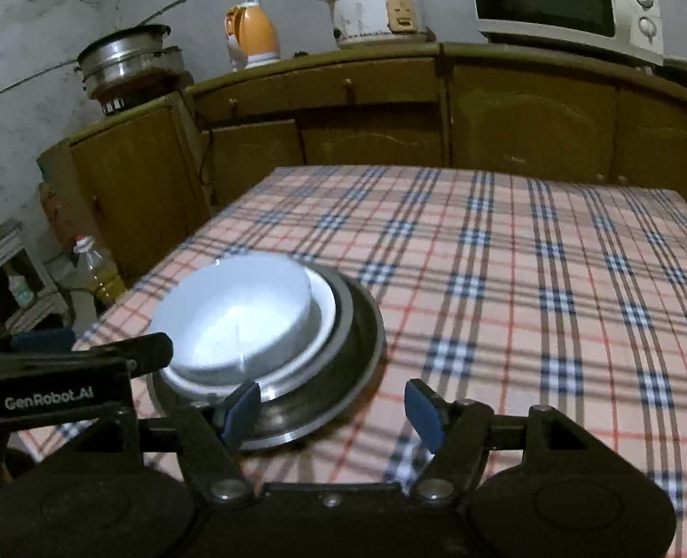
The distance from the camera to the surface at (164, 220) exceeds that to the surface at (579, 487) by 103.7 cm.
Looking at the surface at (420, 10) and the surface at (335, 446), what sits nearer the lens is the surface at (335, 446).
The photo places the surface at (325, 466) at a depth of 21.4 cm.
